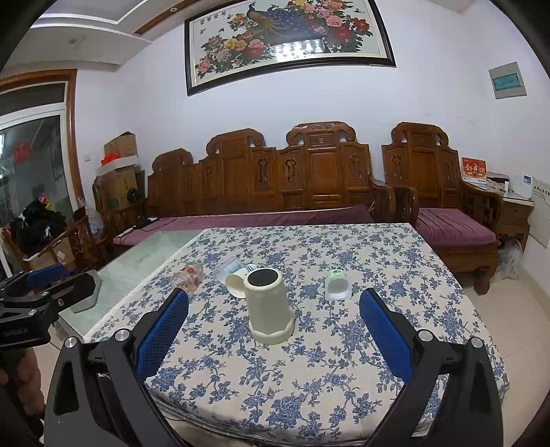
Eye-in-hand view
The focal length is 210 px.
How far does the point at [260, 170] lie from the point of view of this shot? Approximately 161.7 centimeters.
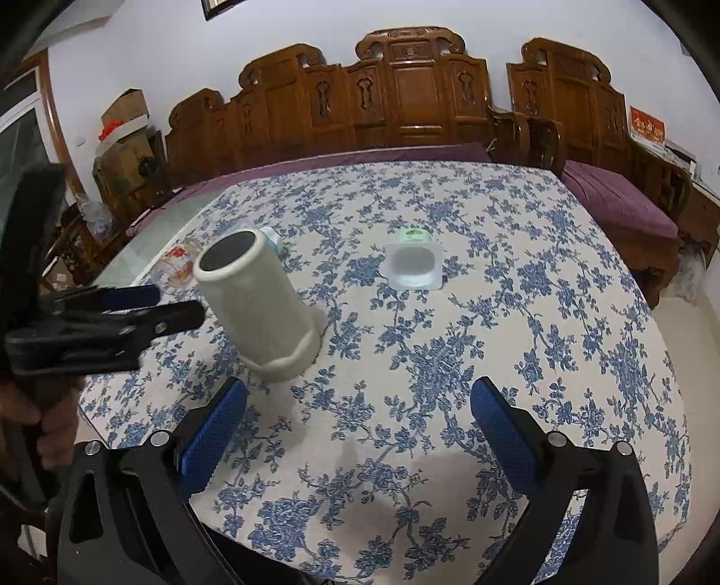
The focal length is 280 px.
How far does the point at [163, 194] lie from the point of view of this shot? Approximately 153.7 centimeters.
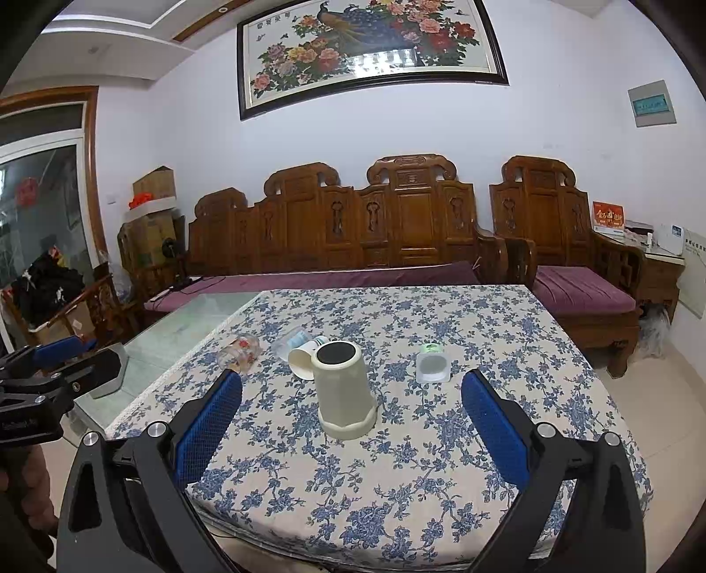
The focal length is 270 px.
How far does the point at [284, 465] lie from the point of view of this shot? Approximately 33.2 centimeters.
